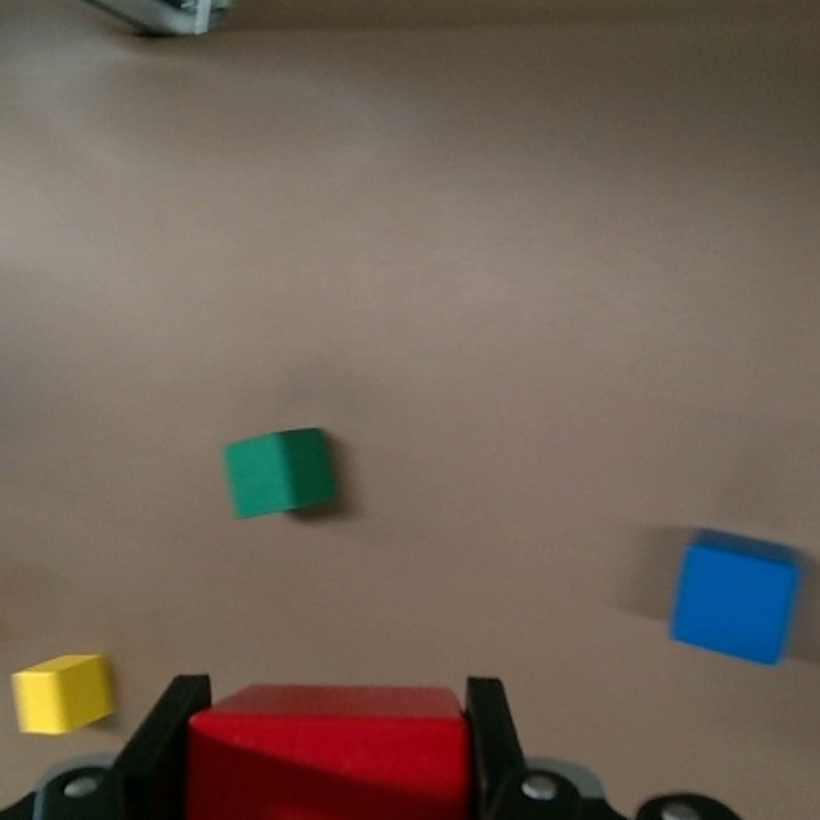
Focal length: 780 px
Operator: Is the green cube at (x=278, y=473) more than 0.05 m wide?
Robot: Yes.
Operator: Going by the photo, to move the blue block at (x=738, y=585) to where the green cube at (x=278, y=473) is, would you go right or left?
Robot: left
